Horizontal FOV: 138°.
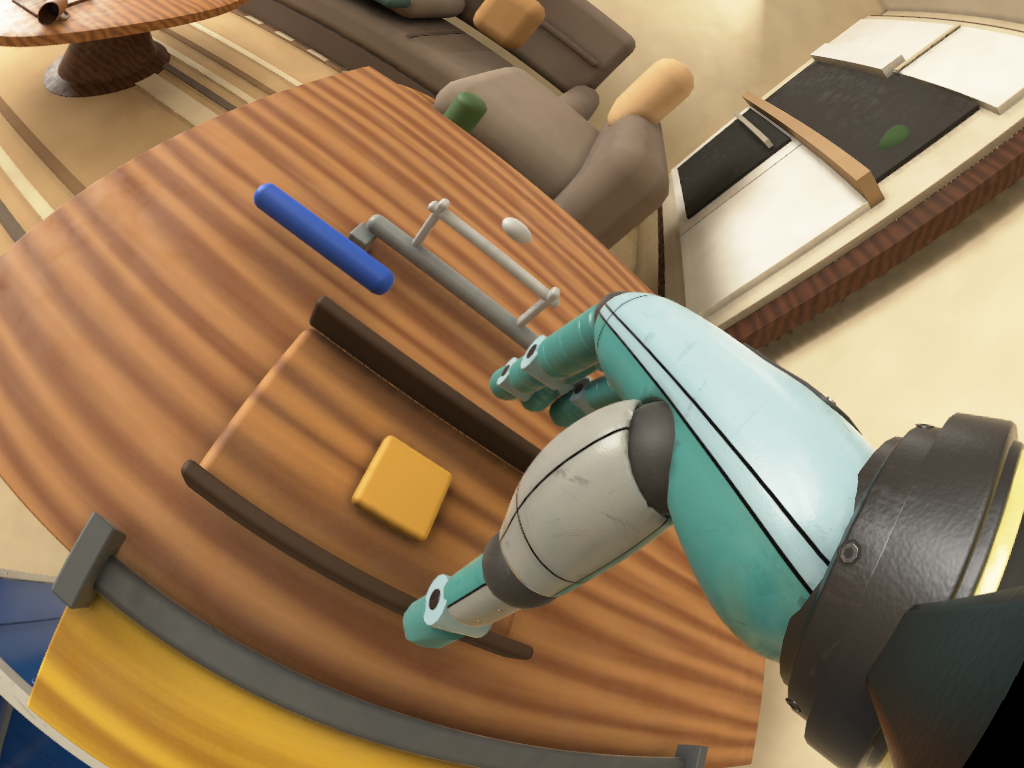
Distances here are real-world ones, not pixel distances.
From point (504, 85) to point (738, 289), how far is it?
110.3cm

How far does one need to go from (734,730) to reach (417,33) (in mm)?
2798

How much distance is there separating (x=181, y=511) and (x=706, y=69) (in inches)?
147.62

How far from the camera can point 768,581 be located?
52 millimetres

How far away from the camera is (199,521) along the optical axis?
20.0 centimetres

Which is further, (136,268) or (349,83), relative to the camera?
(349,83)

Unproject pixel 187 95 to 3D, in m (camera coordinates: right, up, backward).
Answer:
(-1.367, 1.215, -1.116)

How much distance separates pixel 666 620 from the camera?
39.0 centimetres

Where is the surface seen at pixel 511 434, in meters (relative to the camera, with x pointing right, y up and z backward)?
(0.000, -0.034, -0.285)

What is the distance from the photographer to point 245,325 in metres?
0.270

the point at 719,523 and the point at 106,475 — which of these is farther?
the point at 106,475

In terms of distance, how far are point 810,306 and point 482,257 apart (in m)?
1.078

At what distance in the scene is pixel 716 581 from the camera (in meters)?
0.062

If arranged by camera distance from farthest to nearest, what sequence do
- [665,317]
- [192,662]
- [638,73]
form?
1. [638,73]
2. [192,662]
3. [665,317]

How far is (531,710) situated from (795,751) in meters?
0.744

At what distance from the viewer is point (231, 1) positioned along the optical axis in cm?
87.9

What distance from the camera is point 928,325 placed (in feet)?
2.409

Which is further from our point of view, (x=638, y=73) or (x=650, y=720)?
(x=638, y=73)

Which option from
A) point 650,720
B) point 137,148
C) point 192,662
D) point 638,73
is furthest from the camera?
point 638,73

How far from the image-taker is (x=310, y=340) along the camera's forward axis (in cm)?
25.4

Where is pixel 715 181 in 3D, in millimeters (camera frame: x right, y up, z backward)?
(1040, 1035, -1828)

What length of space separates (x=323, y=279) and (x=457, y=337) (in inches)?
5.27

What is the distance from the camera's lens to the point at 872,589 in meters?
0.034
